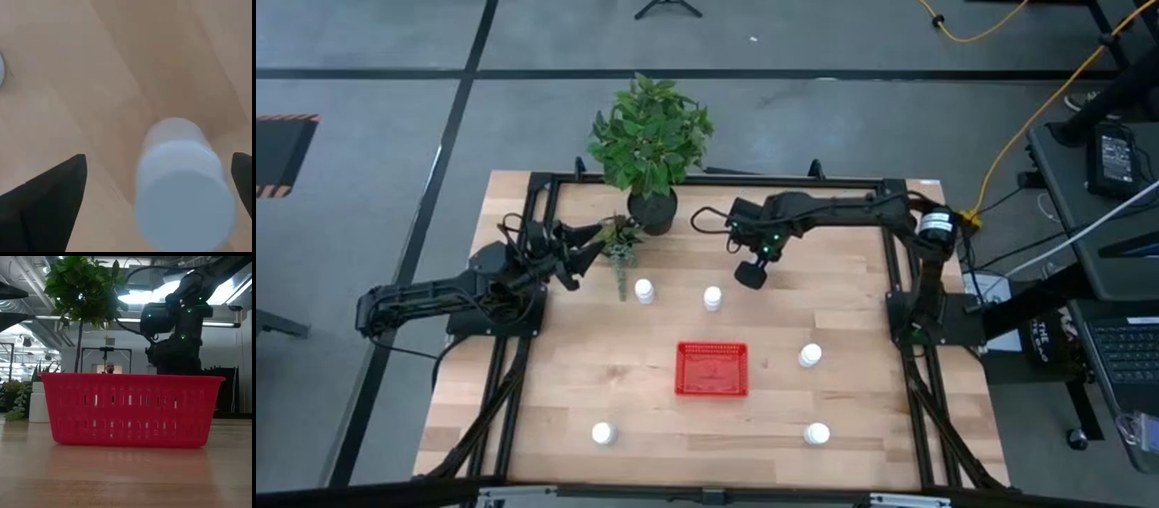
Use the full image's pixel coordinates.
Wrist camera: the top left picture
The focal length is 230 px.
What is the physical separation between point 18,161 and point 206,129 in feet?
0.434

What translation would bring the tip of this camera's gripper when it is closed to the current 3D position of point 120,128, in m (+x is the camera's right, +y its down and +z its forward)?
(-0.019, -0.017, 0.040)

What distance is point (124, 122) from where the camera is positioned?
0.147 meters

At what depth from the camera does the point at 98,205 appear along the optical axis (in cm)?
16.5

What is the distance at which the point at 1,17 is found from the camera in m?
0.143

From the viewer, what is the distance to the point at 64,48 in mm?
142

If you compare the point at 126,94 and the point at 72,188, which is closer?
the point at 72,188

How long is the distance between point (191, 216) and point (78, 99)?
102 millimetres

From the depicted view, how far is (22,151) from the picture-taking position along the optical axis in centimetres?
16.4

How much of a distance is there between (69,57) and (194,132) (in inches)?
3.47

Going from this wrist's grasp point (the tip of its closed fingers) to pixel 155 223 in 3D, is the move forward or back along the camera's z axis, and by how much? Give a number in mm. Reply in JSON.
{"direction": "back", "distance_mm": 32}

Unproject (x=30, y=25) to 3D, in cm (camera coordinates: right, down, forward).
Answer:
(-5.8, -6.2, 14.2)

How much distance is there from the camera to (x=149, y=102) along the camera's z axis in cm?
14.1

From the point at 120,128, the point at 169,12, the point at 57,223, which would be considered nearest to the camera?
the point at 57,223

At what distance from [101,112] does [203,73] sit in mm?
67

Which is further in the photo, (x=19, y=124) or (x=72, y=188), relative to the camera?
(x=19, y=124)

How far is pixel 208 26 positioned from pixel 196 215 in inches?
4.04

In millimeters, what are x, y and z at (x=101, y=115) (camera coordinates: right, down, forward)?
(-16, -7, 148)

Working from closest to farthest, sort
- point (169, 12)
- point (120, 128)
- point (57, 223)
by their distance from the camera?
point (57, 223)
point (169, 12)
point (120, 128)

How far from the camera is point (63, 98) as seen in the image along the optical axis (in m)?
0.150

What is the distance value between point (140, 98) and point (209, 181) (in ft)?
0.263

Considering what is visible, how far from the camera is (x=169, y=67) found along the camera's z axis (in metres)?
0.134

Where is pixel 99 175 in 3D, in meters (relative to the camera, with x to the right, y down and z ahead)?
(-0.018, 0.034, 0.159)

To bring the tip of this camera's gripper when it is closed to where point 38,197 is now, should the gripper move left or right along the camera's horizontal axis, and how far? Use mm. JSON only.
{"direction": "left", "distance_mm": 40}

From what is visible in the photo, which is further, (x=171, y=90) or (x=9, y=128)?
(x=9, y=128)

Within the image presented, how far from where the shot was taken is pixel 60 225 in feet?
0.244

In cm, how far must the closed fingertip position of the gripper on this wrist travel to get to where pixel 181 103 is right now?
4.8
